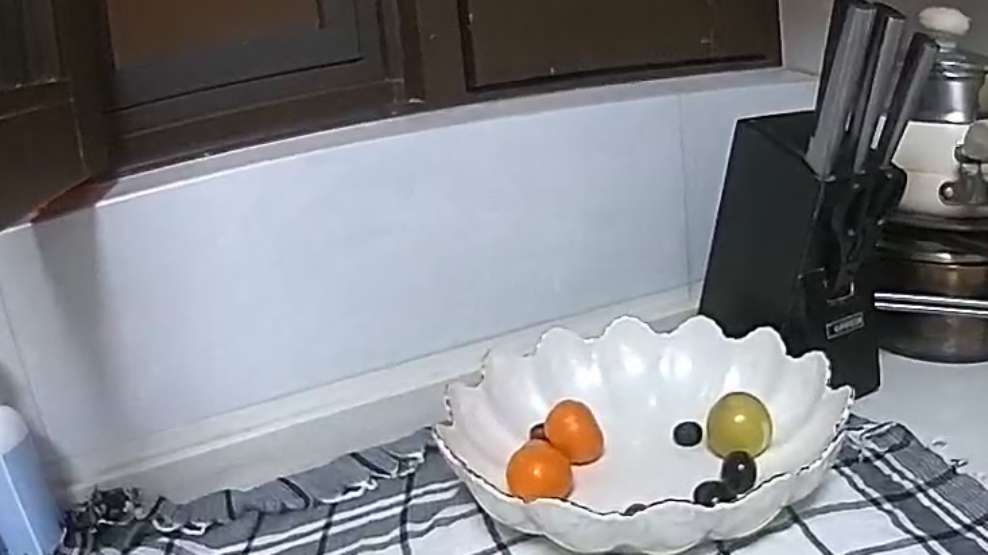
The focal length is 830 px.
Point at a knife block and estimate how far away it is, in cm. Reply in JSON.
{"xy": [790, 266], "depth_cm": 61.4}
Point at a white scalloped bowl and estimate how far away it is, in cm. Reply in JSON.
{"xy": [640, 380], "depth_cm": 66.5}
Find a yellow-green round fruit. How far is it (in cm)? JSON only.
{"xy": [737, 423], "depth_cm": 57.1}
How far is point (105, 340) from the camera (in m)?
0.531
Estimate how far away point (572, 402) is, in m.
0.593
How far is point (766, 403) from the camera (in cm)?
61.9
